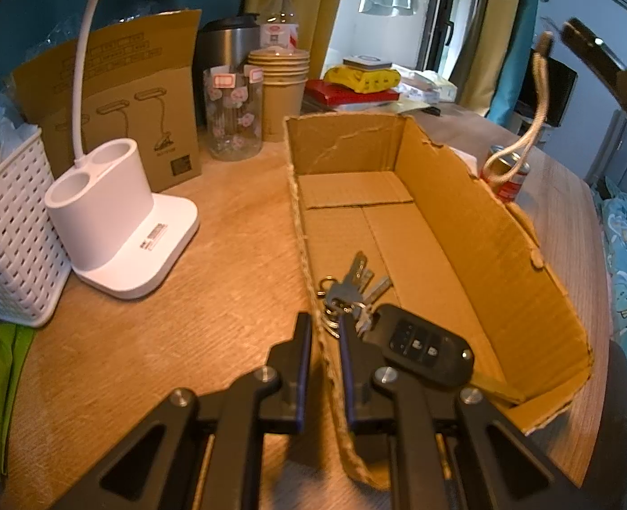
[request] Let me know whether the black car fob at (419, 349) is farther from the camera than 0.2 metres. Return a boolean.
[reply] False
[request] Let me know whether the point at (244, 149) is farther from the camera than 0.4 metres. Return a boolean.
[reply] False
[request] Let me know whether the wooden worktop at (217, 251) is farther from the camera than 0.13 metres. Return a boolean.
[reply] True
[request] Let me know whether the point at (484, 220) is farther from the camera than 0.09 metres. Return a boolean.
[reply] True
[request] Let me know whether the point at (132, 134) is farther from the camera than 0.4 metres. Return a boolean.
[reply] False
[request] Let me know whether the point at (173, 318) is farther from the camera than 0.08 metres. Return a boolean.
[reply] True
